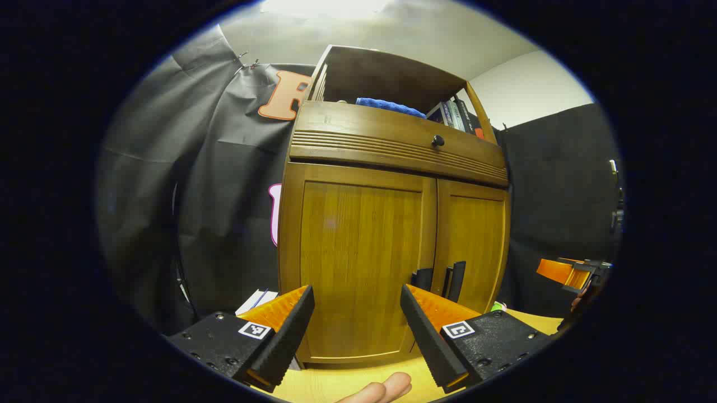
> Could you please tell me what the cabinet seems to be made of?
The cabinet seems to be made of wood.
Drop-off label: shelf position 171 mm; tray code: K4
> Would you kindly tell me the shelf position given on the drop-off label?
171 mm
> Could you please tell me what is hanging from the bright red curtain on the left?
The curtain on the left is actually dark grey or black rather than bright red, and there is an orange letter-like shape at its upper edge.
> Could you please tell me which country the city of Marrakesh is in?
Morocco
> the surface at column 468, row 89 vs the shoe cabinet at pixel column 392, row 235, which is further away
the surface at column 468, row 89
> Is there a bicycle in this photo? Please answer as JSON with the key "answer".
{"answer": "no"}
